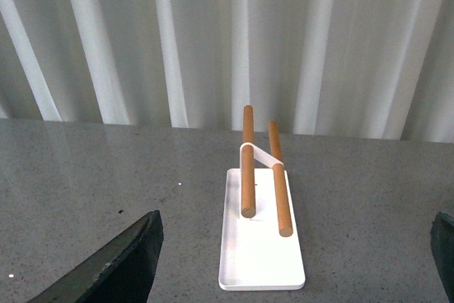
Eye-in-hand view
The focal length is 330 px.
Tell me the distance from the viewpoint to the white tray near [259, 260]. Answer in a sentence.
That's 43.1 centimetres.
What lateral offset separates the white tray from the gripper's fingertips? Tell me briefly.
Probably 1.4 centimetres to the left.
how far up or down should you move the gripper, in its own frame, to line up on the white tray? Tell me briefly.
Target offset 26.4 centimetres down.
